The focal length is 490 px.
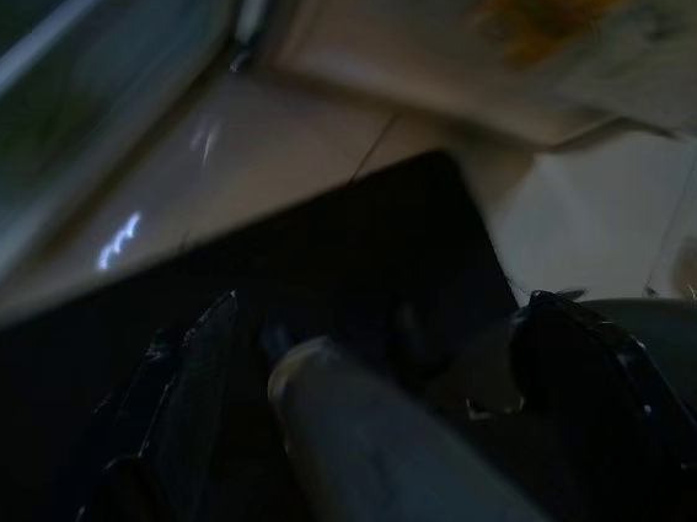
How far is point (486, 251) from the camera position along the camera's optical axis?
30.75 inches

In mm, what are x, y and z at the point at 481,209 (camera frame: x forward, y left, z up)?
(801, -216, 83)

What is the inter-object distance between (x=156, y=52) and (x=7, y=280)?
29.3cm

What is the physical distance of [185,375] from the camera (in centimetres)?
7.9

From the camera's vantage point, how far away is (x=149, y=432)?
68mm

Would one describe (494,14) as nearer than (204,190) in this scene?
Yes

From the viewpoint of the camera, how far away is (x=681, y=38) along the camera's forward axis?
0.41 metres

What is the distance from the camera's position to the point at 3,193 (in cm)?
43.3

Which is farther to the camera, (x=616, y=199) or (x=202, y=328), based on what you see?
(x=616, y=199)

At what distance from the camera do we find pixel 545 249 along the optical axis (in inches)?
32.48

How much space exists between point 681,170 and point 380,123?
614 mm

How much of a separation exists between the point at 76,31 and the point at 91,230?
27.0 cm

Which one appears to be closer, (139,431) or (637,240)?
(139,431)

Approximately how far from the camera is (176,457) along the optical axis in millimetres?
74

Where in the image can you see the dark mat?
(321, 274)

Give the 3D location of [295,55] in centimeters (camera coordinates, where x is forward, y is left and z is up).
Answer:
(63.4, 6.7, 26.4)

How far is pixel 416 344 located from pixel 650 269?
49.0 cm

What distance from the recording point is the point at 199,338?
0.287 feet
